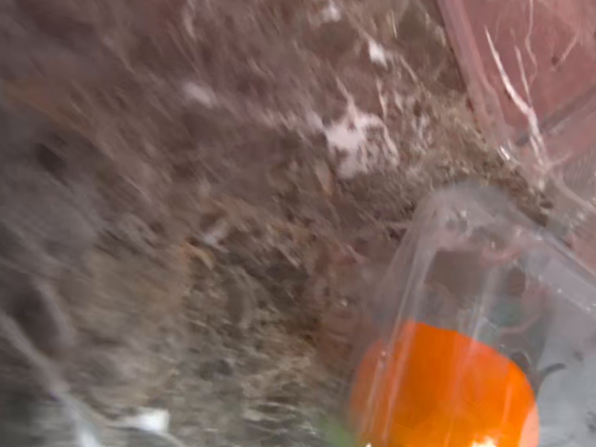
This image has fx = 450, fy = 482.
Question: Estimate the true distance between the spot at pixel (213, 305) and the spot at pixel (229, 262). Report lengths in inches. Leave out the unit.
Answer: 0.5

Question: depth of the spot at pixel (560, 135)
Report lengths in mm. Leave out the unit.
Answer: 231

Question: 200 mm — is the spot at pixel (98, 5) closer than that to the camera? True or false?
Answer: True

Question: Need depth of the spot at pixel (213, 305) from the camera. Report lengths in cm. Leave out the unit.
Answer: 15.0

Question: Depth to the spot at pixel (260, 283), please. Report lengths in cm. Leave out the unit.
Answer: 15.7

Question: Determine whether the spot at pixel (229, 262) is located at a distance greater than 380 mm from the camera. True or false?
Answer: False

